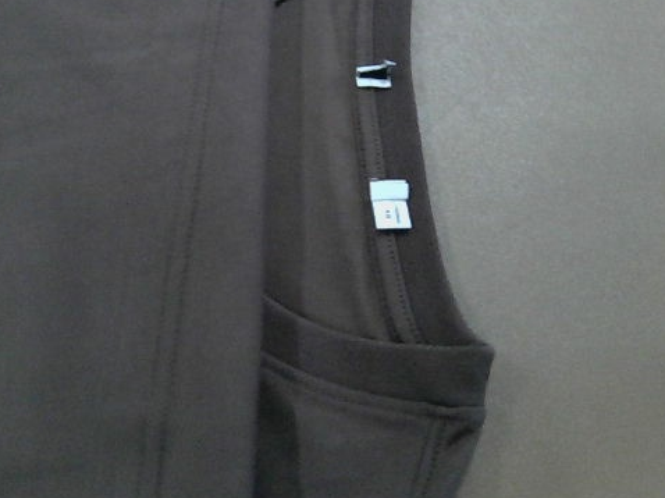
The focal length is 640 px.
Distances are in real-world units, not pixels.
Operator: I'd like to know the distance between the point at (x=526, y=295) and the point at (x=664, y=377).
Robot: ~0.05 m
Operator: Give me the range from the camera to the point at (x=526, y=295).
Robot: ~0.21 m
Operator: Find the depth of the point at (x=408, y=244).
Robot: ~0.22 m
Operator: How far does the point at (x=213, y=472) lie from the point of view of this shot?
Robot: ~0.20 m
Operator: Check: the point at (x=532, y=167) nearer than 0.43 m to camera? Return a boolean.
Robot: True
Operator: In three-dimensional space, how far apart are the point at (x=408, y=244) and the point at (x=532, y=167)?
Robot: ~0.05 m
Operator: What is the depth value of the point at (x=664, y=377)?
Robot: ~0.20 m
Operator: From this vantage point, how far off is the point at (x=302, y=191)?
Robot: ~0.23 m
